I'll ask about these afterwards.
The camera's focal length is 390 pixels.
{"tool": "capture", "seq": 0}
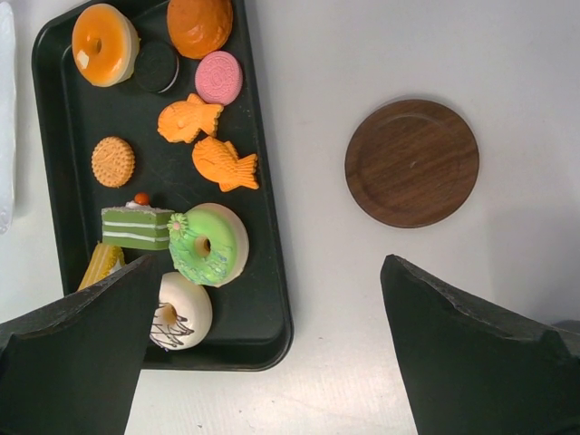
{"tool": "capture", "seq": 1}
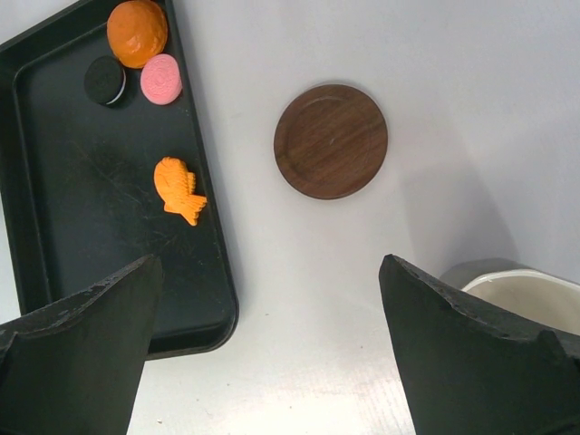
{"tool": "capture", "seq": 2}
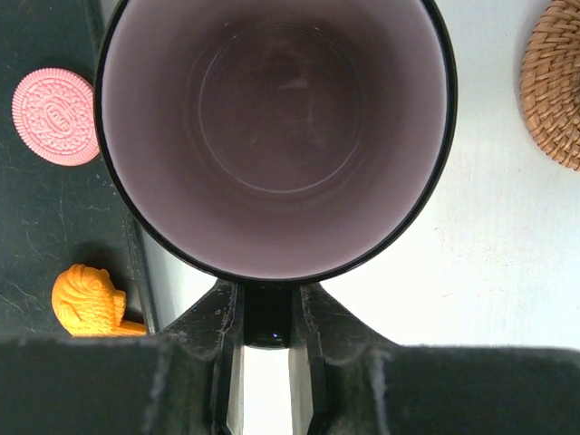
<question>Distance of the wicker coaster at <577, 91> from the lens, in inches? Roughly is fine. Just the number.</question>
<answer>7</answer>
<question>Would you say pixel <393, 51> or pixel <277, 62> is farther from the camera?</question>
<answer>pixel <277, 62></answer>
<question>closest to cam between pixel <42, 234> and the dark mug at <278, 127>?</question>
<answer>dark mug at <278, 127></answer>
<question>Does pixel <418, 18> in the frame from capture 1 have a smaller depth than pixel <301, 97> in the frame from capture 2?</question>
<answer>no</answer>
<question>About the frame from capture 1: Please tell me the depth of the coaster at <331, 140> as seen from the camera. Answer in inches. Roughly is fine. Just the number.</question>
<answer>12</answer>
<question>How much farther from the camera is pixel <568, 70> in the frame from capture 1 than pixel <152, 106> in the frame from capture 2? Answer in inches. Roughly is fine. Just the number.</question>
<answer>6</answer>
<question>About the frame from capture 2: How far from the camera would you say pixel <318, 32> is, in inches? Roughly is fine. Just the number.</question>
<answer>5</answer>
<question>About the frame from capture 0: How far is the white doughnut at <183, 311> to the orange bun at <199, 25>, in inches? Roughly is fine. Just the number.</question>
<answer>9</answer>
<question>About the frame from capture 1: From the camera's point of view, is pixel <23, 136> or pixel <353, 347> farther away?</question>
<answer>pixel <23, 136></answer>
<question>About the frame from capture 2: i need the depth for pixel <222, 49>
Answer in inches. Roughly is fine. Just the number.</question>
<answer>5</answer>
